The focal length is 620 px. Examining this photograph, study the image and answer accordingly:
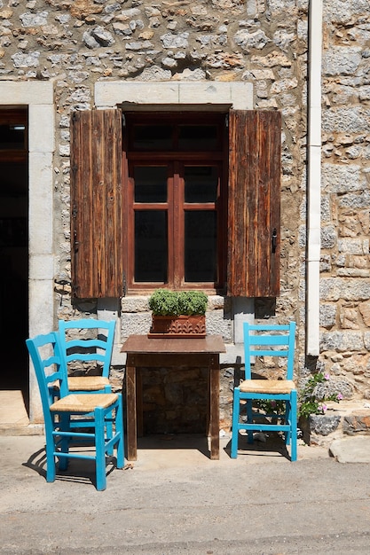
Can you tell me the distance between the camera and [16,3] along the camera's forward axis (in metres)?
5.05

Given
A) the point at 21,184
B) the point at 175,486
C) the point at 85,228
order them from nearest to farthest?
the point at 175,486
the point at 85,228
the point at 21,184

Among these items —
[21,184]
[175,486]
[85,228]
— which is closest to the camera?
[175,486]

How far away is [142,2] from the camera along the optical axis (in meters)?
5.04

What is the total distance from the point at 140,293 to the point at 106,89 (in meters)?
1.69

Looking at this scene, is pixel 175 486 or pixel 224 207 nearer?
pixel 175 486

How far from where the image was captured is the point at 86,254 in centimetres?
505

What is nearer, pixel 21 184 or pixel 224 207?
pixel 224 207

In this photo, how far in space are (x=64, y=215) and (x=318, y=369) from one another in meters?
2.46

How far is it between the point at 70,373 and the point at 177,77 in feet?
8.46

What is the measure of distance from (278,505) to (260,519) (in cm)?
22

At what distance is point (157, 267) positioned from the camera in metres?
5.35

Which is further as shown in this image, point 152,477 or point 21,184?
point 21,184

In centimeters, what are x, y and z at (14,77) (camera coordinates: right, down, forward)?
(-138, -163, 506)

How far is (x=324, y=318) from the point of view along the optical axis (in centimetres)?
520

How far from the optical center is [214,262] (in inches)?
211

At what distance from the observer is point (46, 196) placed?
200 inches

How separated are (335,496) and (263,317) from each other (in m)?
1.69

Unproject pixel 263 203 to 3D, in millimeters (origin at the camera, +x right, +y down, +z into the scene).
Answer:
(641, -601, 5055)

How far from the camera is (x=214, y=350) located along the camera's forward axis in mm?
4348

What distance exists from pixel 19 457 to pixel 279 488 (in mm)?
1939

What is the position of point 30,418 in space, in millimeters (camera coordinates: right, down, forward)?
(-1279, 1165, 5160)

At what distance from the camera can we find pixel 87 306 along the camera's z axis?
16.8 feet
